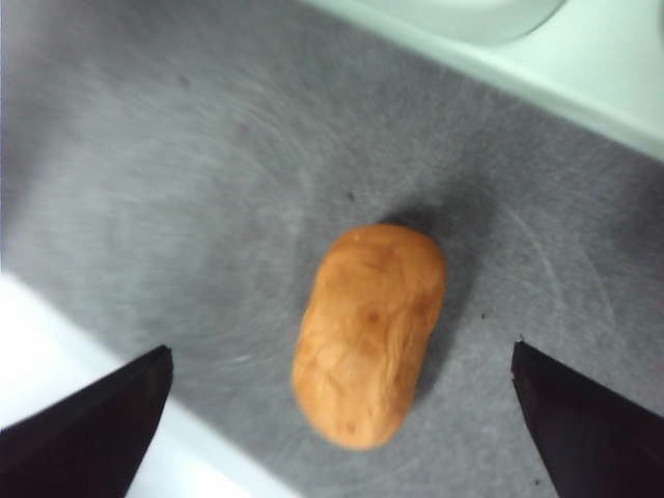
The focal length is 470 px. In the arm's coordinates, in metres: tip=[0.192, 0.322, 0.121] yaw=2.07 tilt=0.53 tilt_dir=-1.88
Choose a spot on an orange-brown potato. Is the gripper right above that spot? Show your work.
Orange-brown potato: pixel (371, 331)
Where the gripper would land: (390, 331)
Gap right in the image ≈ -0.007 m
Gap up in the image ≈ -0.001 m
Image right, in the arm's axes = (cos(yaw), sin(yaw)) = (cos(2.07), sin(2.07)) = (-0.479, 0.878)
Image up, in the arm's axes = (-sin(yaw), cos(yaw)) = (-0.878, -0.479)
Move = gap right × image right + gap up × image up = -0.007 × (-0.479, 0.878) + (-0.001) × (-0.878, -0.479) = (0.004, -0.006) m
Target = tip + move = (0.192, 0.322) + (0.004, -0.006) = (0.196, 0.316) m
Length of the move = √(0.004² + (-0.006)²) = 0.007 m
Lined up (within 0.02 m)? 0.007 < 0.02, so yes
